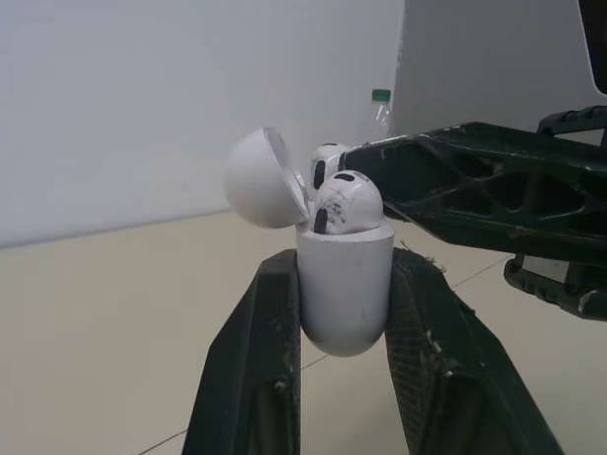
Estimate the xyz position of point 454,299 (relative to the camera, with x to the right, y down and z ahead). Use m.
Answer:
(0.027, 0.013, 0.069)

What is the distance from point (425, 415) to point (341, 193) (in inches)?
1.67

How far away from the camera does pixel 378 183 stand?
81 millimetres

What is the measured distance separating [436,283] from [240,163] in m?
0.04

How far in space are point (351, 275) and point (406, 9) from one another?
0.95m

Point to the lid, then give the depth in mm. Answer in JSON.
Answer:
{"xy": [263, 180], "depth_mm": 77}

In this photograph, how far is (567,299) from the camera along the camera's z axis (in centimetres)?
9.2

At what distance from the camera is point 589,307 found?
8.8 cm

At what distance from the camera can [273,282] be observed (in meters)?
0.08

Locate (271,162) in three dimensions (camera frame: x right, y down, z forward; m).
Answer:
(-0.006, -0.013, 0.077)

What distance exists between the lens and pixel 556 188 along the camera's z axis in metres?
0.08

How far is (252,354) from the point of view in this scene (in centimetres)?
6.2

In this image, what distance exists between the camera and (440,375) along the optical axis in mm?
59

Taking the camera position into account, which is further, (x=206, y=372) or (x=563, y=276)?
(x=563, y=276)

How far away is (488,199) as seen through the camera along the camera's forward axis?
3.07 inches

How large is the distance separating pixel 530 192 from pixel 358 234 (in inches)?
1.40

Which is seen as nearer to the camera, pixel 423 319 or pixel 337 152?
pixel 423 319
